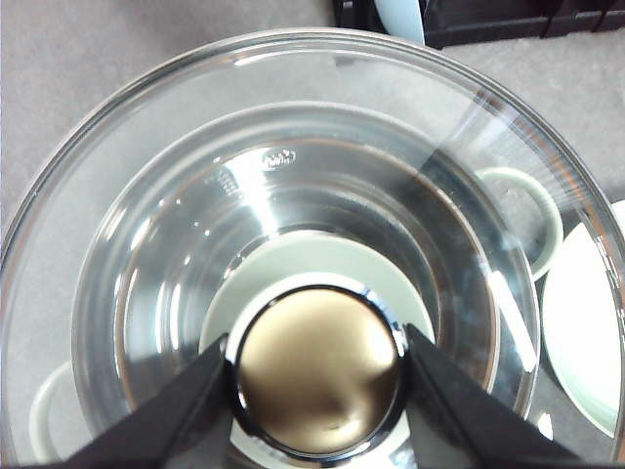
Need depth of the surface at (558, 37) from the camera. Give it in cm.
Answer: around 41.4 cm
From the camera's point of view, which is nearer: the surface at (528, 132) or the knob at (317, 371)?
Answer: the knob at (317, 371)
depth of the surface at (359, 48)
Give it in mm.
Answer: around 166 mm
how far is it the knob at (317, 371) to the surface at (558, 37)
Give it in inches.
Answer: around 17.2 in
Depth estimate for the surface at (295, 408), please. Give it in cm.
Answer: around 10.1 cm
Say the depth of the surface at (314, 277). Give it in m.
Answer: around 0.105 m
